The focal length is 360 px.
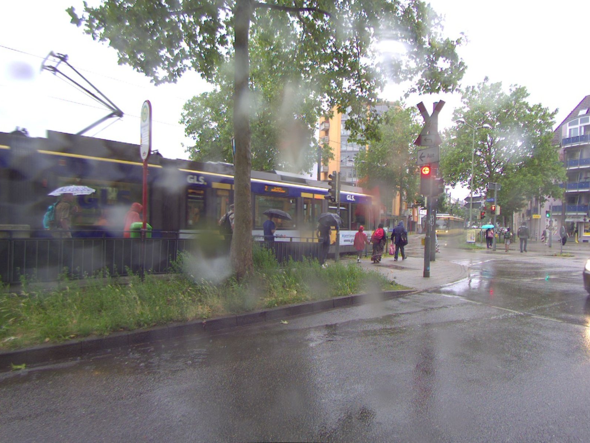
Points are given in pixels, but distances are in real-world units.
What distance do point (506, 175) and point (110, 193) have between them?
1534 inches

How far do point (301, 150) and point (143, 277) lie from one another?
90.2 ft

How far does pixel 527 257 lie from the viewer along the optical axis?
15862 mm

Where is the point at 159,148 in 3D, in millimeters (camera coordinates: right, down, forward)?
(-3911, -2005, 10411)

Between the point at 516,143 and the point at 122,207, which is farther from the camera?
the point at 516,143

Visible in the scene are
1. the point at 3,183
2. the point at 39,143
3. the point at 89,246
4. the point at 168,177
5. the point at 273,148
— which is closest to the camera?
the point at 89,246

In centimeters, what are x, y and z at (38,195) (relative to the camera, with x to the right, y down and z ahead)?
(-582, -56, 812)

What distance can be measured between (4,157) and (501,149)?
3856 centimetres

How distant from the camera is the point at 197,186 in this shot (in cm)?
1106

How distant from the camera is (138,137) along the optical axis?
741 cm

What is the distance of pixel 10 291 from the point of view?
226 inches

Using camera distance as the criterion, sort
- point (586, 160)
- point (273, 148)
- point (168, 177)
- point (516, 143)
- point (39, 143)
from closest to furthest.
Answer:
point (39, 143) → point (168, 177) → point (273, 148) → point (516, 143) → point (586, 160)

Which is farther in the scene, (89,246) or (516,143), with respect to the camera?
(516,143)

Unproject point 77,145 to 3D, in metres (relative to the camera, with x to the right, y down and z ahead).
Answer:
(-5.38, -1.80, 8.89)

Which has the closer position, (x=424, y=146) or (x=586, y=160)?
(x=424, y=146)

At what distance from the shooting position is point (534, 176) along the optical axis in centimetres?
3331

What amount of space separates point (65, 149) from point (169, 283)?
4.52 m

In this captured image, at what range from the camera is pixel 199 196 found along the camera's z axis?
11.1 metres

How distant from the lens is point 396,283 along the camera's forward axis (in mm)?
8603

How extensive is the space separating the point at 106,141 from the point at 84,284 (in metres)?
5.40

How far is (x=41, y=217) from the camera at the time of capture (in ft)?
22.1

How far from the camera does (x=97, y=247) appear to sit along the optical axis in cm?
668

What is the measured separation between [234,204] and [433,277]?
6241mm
